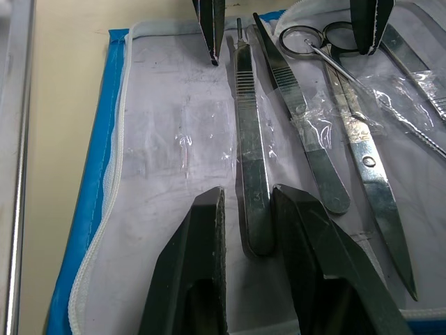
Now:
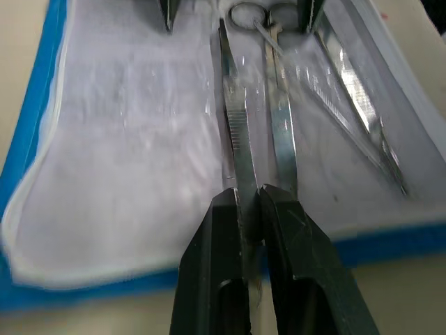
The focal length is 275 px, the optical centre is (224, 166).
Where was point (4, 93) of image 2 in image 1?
[69, 147]
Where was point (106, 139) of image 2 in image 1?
[170, 193]
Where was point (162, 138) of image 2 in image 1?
[229, 189]
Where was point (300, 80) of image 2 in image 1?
[381, 108]
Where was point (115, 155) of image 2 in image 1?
[181, 211]
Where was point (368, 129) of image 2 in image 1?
out of view
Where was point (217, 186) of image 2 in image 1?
hidden
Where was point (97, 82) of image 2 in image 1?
[156, 130]
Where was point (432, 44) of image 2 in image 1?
out of view
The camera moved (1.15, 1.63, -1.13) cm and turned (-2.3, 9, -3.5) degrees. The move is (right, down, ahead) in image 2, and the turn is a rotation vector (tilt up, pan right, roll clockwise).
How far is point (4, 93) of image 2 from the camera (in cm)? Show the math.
Same point in image 1: (69, 147)
Lens distortion: too large to triangulate
Depth ≈ 13.3 cm
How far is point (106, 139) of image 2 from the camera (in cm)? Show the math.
Same point in image 1: (170, 193)
Lens distortion: small
With the camera's turn undone = (170, 193) rotated by (2.3, -9, 3.5) degrees = (122, 178)
Shift in y = 178 − 139 = 39 px
Pixels from centre = 178 − 166 = 12 px
Depth = (focal length × move down − pixels from centre × move ahead) / shift = (275 × 1.63 − 12 × (-1.13)) / 39 = (448.25 − (-13.56)) / 39 = 461.81 / 39 = 11.8 cm
